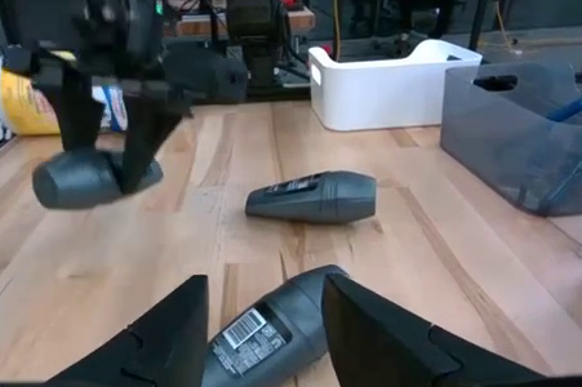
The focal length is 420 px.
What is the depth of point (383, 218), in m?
0.365
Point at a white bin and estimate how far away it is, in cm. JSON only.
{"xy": [369, 93], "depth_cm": 50.8}
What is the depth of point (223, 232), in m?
0.361
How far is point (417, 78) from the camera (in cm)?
49.8
